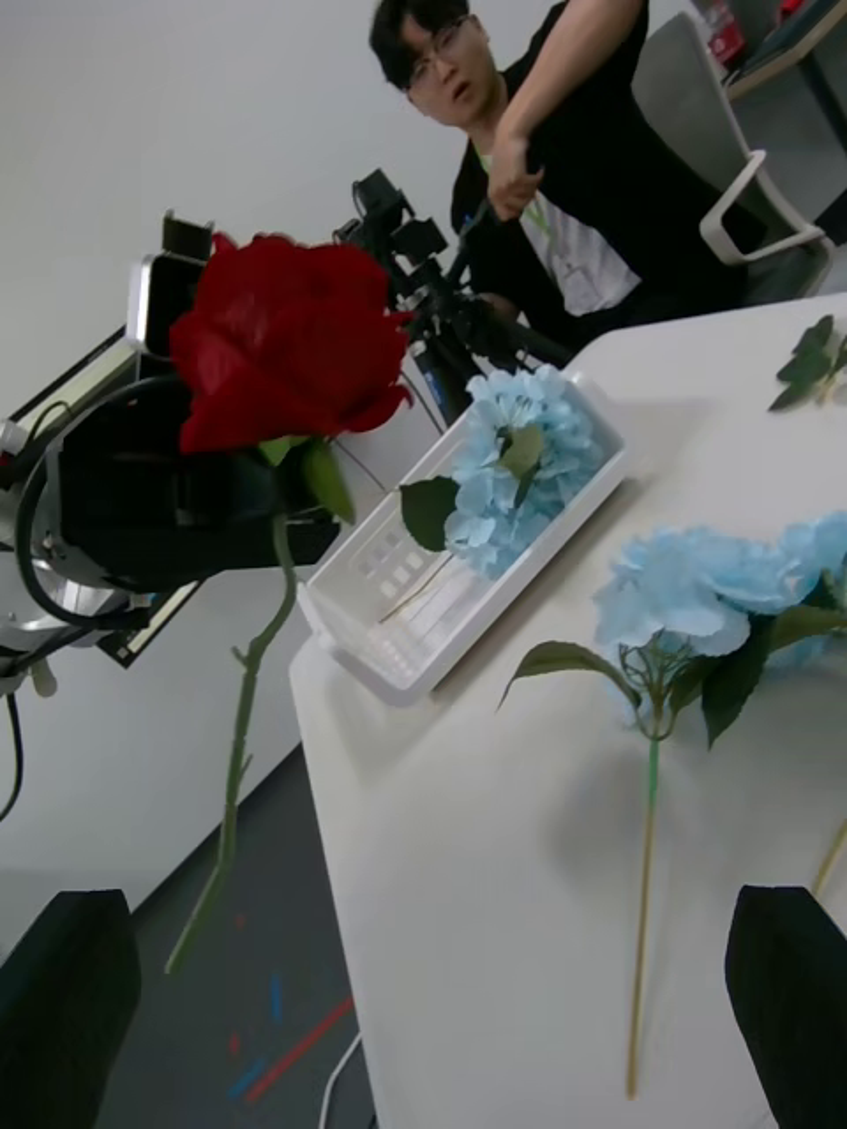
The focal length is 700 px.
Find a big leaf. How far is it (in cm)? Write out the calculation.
Pixel: (424, 512)
Endpoints: (429, 480), (429, 549)
Size in pixels = 549 - 480 = 69 px
True size ~ 7.6 cm
Distance = focal length * true size / size in pixels = 700 * 7.6 / 69 = 77.1 cm
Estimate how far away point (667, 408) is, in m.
0.756
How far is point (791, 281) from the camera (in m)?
1.423
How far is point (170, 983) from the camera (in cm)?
225.4
